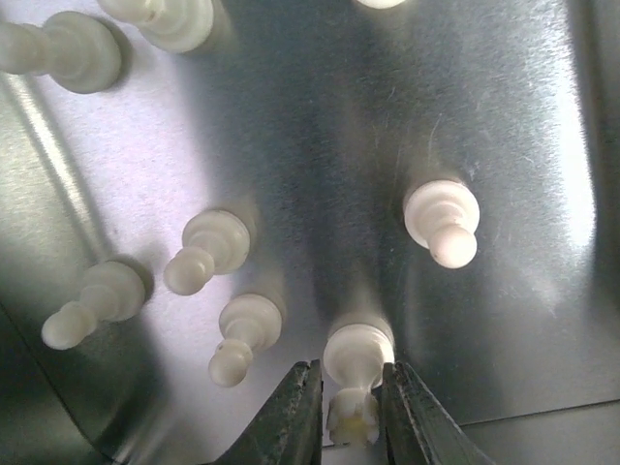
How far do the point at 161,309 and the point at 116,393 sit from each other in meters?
0.04

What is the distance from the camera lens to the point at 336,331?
10.6 cm

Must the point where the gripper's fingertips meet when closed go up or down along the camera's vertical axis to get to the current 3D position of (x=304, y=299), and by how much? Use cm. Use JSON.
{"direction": "up", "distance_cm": 1.7}

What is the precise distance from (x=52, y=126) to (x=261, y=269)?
5.8 centimetres

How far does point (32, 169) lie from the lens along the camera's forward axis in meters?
0.10

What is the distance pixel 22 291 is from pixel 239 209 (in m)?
0.07

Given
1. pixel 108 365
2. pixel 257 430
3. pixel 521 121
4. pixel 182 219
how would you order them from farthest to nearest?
1. pixel 108 365
2. pixel 182 219
3. pixel 521 121
4. pixel 257 430

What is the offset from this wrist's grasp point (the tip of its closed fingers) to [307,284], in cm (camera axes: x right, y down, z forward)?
(-1.0, -2.1, 1.0)

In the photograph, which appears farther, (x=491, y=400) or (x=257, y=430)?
(x=491, y=400)

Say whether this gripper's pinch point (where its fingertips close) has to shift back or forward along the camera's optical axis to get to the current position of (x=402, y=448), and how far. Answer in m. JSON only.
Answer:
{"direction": "back", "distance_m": 0.029}

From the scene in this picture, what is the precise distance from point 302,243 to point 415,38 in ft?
0.17

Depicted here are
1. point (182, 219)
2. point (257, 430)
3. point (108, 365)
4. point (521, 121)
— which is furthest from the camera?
point (108, 365)

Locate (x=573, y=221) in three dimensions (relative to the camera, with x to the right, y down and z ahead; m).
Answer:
(0.059, -0.002, 0.088)

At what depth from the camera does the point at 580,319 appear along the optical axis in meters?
0.10

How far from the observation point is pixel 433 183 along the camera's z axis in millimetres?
89

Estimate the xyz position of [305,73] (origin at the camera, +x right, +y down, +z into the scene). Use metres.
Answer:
(-0.001, -0.033, 0.087)

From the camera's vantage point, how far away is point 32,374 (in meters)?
0.12

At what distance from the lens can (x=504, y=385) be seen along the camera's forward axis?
0.11m

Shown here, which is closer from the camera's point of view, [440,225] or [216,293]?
[440,225]

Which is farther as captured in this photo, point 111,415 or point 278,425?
point 111,415

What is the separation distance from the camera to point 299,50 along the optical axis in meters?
0.09

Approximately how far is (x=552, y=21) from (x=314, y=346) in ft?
0.30

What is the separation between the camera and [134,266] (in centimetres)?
11.1

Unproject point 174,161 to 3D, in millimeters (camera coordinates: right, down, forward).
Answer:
(-31, -16, 99)

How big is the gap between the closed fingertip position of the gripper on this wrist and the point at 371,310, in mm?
19

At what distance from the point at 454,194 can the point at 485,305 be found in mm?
31

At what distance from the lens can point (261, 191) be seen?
3.85 inches
